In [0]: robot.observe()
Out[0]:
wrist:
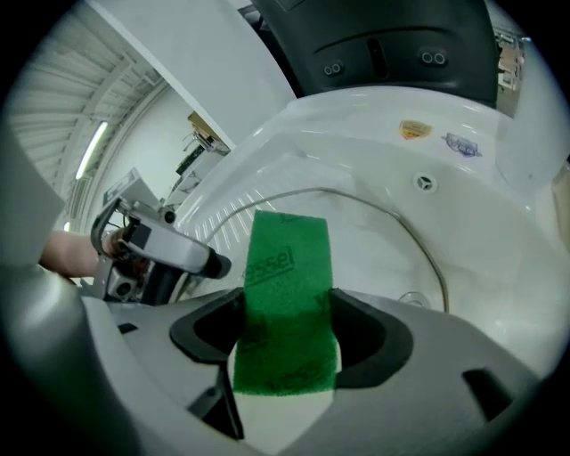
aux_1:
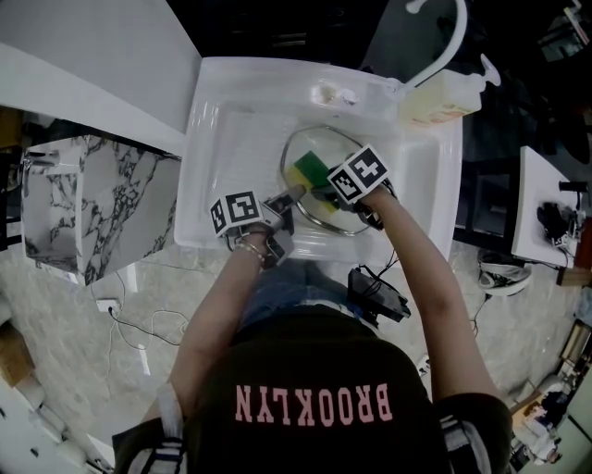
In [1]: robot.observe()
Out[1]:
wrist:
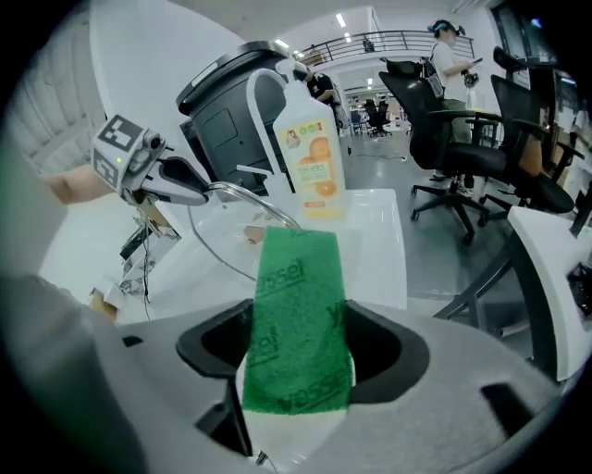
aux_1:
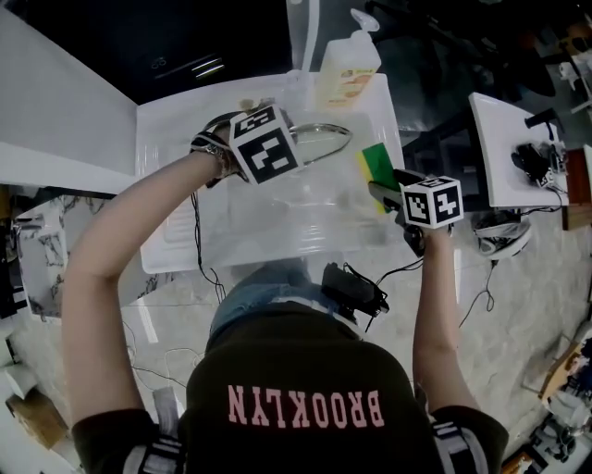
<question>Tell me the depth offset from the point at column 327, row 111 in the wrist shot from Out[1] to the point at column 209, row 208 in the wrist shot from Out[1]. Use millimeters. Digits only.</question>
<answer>451</answer>
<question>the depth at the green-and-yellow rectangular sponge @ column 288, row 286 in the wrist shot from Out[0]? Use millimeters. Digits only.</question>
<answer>92</answer>
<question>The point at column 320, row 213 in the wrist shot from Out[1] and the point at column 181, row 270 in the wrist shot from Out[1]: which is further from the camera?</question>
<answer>point at column 181, row 270 in the wrist shot from Out[1]</answer>
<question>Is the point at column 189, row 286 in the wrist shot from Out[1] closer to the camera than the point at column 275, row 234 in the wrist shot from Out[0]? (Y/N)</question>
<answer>N</answer>
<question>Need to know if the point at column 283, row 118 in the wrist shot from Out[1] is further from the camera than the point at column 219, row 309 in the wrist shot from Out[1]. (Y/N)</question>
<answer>Y</answer>
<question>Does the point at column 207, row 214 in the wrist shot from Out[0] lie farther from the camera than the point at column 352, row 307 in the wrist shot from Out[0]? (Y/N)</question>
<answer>Y</answer>
